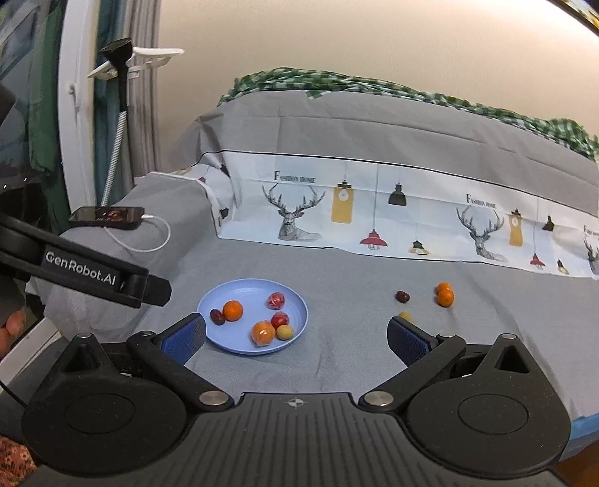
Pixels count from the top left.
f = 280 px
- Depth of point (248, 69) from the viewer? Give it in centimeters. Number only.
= 91.0
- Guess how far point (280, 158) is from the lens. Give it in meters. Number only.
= 0.850
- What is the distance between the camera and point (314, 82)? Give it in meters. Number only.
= 0.825
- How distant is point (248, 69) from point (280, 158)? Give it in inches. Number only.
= 17.4
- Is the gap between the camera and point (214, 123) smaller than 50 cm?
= No.
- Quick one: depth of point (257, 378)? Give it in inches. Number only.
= 15.2
